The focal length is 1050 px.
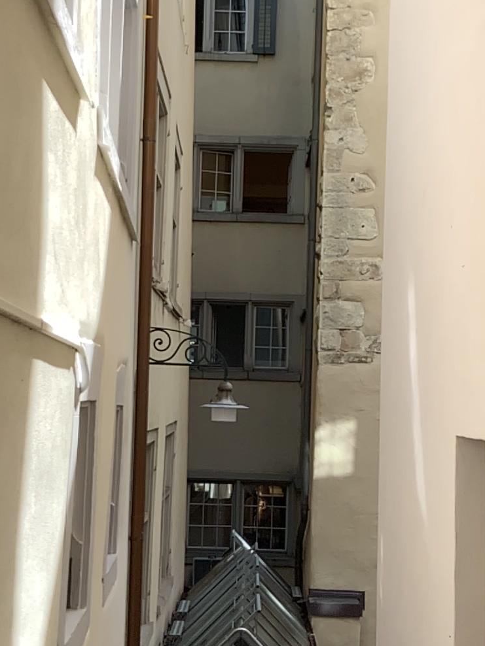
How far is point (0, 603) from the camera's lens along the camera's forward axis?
285 centimetres

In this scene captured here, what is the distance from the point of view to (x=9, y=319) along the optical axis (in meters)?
2.72

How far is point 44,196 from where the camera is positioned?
313cm

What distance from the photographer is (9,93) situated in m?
2.68
